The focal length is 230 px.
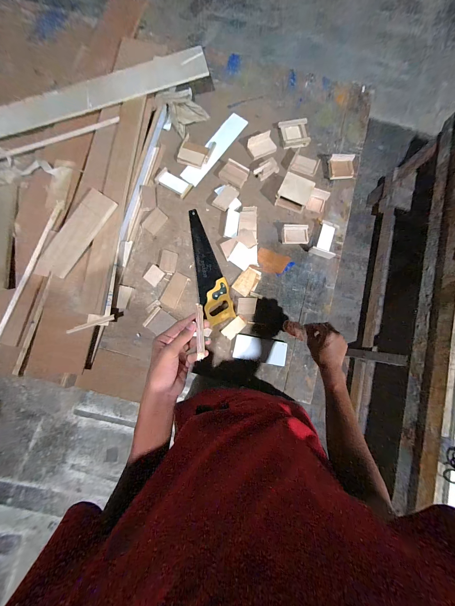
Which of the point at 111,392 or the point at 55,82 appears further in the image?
the point at 55,82

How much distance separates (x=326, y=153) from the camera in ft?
2.757

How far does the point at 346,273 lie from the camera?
63.87 inches

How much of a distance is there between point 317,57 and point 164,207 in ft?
7.284

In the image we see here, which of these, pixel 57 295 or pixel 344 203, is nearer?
pixel 57 295

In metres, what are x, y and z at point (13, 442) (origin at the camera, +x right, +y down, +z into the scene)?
(-1.279, 0.835, 1.372)

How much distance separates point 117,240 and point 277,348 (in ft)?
2.012

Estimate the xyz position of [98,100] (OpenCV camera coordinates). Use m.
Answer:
(-0.445, -0.696, 0.788)

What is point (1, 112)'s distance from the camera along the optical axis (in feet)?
2.659

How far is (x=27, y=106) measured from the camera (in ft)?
2.638

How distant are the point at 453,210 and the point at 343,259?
0.774 m

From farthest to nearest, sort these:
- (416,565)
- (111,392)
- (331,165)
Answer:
(331,165) → (111,392) → (416,565)

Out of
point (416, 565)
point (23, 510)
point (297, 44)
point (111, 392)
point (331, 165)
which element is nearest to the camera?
point (416, 565)

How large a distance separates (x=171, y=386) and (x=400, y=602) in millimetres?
357

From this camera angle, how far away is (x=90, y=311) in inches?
27.22

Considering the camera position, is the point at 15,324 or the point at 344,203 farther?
the point at 344,203

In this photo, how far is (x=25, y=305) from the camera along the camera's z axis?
2.398 ft

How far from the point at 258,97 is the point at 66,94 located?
685 millimetres

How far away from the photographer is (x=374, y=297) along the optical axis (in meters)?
1.396

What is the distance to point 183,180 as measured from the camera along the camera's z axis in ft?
2.681

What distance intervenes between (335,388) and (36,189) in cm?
107.7

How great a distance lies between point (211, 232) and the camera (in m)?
0.807

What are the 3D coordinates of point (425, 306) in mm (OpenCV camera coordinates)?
(842, 16, 973)
